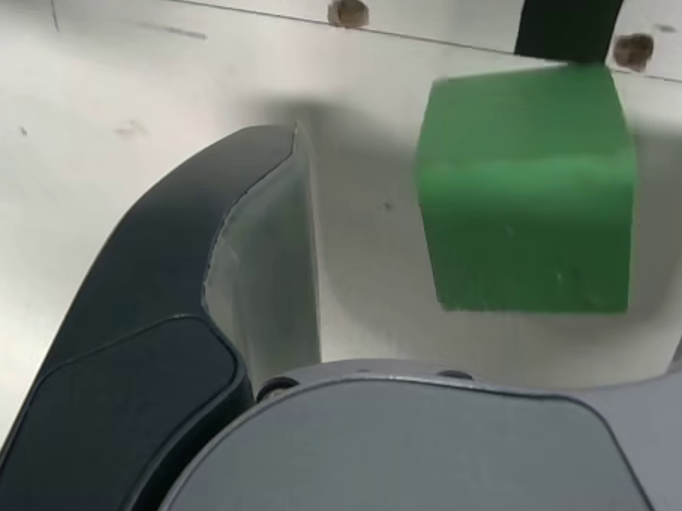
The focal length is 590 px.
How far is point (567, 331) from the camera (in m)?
0.180
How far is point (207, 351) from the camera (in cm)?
7.0
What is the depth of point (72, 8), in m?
0.163
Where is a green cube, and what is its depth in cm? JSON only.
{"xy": [525, 153], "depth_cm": 11.0}
